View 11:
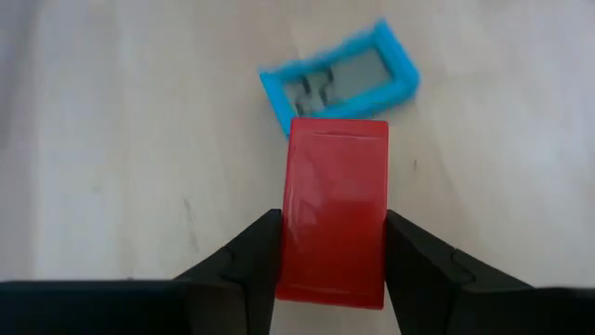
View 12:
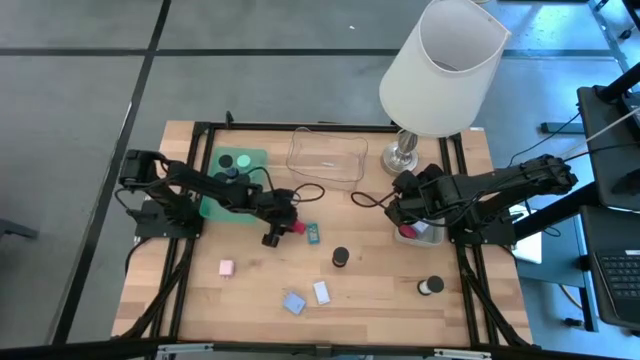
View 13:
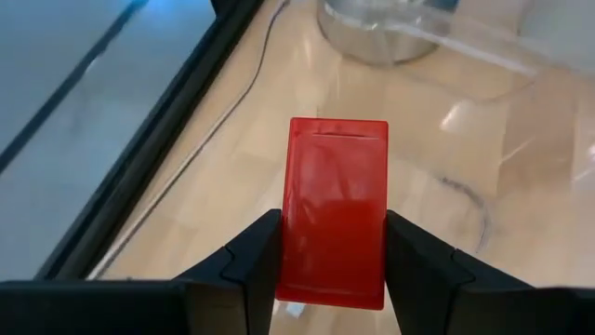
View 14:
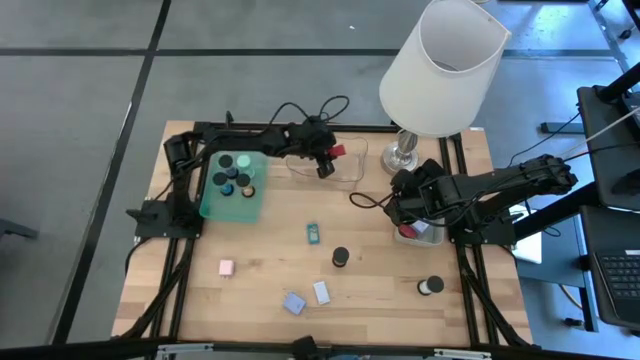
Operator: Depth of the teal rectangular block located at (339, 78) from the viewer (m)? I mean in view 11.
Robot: 0.131 m
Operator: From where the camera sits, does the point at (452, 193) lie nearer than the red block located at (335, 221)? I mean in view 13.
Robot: no
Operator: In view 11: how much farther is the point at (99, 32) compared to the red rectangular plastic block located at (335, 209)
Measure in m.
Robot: 0.069 m
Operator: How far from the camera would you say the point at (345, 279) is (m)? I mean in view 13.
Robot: 0.092 m
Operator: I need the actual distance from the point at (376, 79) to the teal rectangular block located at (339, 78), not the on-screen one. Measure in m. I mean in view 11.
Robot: 0.016 m
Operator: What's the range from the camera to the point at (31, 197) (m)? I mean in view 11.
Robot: 0.142 m
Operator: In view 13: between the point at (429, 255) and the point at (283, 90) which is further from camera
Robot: the point at (283, 90)
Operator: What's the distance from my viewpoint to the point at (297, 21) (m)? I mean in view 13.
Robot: 0.291 m
